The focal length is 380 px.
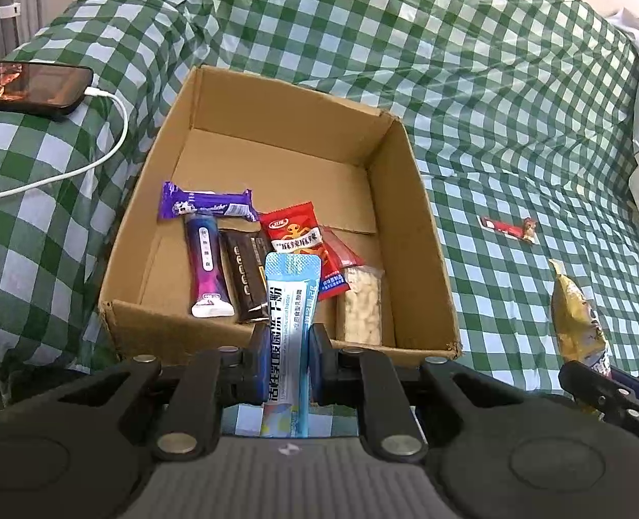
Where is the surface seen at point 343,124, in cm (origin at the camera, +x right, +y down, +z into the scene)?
(3.4, -18.0, 48.7)

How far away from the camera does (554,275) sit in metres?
0.59

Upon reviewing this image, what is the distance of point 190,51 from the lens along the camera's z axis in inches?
21.49

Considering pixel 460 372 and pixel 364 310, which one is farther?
pixel 364 310

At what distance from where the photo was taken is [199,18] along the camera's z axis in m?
0.54

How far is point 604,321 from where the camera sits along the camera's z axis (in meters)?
0.56

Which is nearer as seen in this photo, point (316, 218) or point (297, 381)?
point (297, 381)

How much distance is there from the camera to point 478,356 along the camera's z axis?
442 millimetres

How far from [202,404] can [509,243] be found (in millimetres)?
642

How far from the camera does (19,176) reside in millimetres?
224

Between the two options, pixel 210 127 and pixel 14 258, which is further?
pixel 210 127

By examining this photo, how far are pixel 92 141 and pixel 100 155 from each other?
1.8 centimetres

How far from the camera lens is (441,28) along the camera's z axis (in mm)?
620

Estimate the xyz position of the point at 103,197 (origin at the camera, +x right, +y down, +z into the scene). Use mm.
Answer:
(-225, -63, 349)

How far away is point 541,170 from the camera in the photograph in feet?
2.58

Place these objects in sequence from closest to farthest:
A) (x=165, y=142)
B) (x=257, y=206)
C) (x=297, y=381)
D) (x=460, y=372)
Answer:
(x=460, y=372) → (x=297, y=381) → (x=165, y=142) → (x=257, y=206)

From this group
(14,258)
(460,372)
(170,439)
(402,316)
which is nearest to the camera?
(170,439)

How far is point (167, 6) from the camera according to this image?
0.47 meters

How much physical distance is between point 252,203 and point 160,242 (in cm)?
11.4

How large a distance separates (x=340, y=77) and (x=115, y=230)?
18.14 inches

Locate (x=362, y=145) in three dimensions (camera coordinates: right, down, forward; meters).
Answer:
(0.061, -0.158, 0.515)

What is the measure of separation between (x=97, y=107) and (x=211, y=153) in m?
0.17

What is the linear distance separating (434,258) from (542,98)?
0.64 m
